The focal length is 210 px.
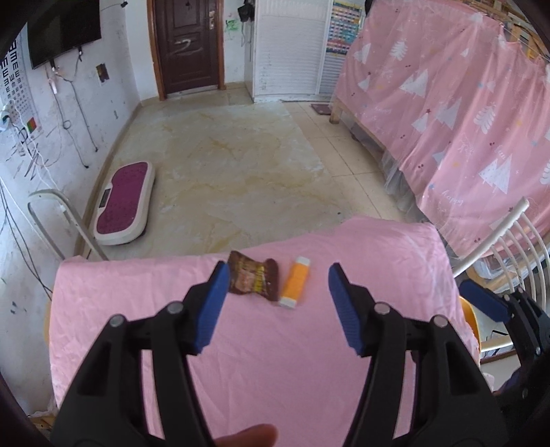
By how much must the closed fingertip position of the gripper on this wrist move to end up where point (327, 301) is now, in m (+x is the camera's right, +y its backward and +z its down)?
(0.051, -0.073, 0.052)

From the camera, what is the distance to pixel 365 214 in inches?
49.44

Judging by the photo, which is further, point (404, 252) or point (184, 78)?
point (184, 78)

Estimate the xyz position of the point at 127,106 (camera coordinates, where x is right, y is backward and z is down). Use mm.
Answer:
(-1676, -1661, -1234)

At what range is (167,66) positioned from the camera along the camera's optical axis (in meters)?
1.852

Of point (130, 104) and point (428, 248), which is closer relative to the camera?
point (428, 248)

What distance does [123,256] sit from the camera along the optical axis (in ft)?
3.109

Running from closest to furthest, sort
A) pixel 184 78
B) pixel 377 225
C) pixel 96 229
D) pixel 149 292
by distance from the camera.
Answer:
pixel 149 292, pixel 377 225, pixel 96 229, pixel 184 78

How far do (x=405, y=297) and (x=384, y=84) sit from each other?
1535mm

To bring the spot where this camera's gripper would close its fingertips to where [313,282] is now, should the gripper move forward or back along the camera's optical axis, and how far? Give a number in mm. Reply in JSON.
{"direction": "forward", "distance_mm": 86}

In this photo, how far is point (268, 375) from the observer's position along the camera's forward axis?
157 mm

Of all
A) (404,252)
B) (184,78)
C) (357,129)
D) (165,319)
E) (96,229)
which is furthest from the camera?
(184,78)

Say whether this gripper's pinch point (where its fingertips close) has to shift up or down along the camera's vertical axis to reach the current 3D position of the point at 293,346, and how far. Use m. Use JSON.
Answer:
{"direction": "down", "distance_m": 0.089}

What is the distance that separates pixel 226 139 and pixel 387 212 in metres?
1.354

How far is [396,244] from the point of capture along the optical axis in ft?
0.790

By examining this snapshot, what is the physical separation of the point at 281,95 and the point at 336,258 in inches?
92.21

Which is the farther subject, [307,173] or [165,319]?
[307,173]

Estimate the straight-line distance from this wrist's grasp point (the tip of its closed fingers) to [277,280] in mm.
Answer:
85

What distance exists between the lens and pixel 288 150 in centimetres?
158.3

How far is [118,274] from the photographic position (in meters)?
0.194

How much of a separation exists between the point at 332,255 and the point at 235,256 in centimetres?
10.8

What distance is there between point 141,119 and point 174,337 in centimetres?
263.5

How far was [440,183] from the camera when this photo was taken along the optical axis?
918mm

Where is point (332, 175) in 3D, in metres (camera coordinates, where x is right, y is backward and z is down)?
(0.384, -1.446, -0.297)

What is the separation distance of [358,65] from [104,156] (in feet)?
7.323

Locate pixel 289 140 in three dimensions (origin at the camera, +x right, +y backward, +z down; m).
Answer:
(0.099, -1.664, -0.631)

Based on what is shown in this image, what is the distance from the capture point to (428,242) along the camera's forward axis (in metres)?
0.247
